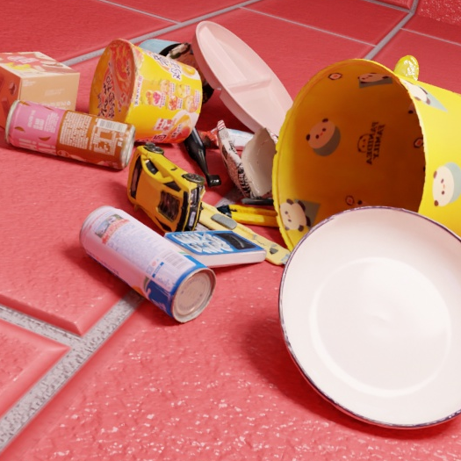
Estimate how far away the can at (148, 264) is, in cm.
73.5
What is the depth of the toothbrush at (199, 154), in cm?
106.7
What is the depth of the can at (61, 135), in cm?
97.3
